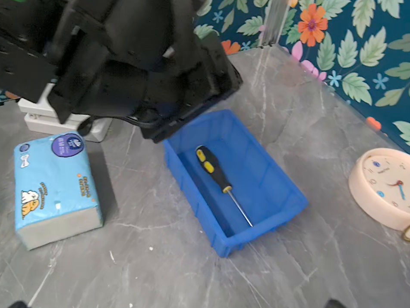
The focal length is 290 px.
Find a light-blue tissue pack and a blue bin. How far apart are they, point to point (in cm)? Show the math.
Light-blue tissue pack: at (55, 186), depth ~ 37.5 cm
Blue bin: at (285, 195), depth ~ 39.3 cm
Gap in the image plane ~ 30.5 cm
Depth gap = 39.3 - 37.5 = 1.8 cm
Distance = sqrt(gap in the image plane**2 + depth gap**2) = sqrt(30.5**2 + 1.8**2) = 30.6 cm
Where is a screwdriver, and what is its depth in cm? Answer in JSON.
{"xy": [216, 174], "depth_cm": 45.4}
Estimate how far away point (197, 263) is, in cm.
38.0
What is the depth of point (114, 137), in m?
0.520
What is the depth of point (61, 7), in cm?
18.4
